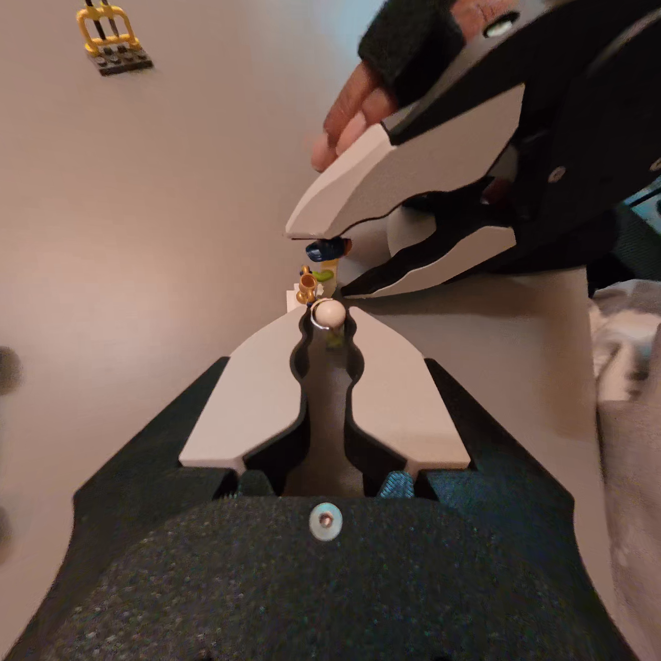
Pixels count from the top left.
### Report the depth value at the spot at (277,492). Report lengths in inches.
About 5.3 in from the camera.

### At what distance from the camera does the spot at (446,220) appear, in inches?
Its depth is about 5.6 in.

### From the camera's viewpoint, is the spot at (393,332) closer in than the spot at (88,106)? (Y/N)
Y

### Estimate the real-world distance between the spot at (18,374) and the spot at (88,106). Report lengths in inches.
Best guess: 6.2 in.

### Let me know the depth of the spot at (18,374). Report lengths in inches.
I'd estimate 4.8 in.

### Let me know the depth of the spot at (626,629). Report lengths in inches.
Close to 6.4 in.

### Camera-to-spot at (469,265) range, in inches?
5.8 in from the camera.

